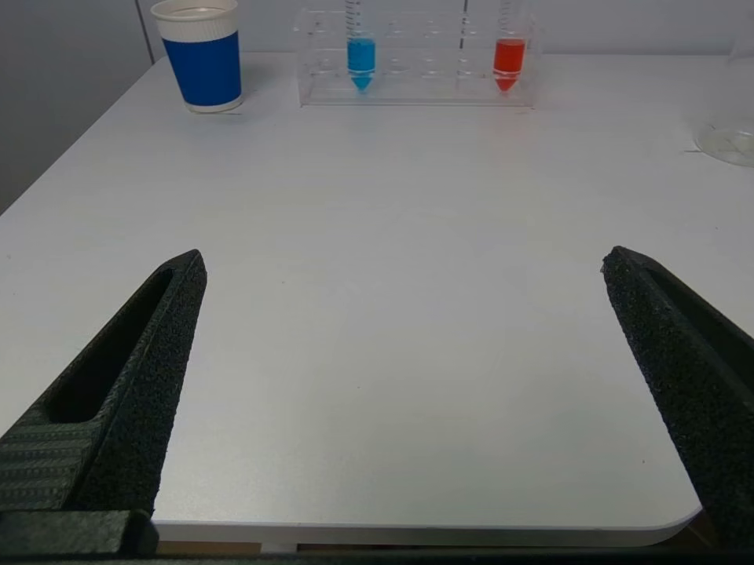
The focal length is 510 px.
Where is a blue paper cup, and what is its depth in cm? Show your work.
Pixel: (199, 69)
Endpoints: (168, 57), (239, 53)
Size in the image = sqrt((239 - 168)^2 + (57 - 53)^2) = 71 px
True size: about 6.5 cm
Distance = focal length * true size / size in the image = 510 * 6.5 / 71 = 46.7 cm
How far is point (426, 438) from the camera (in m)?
0.23
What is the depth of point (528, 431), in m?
0.24
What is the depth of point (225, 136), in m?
0.47
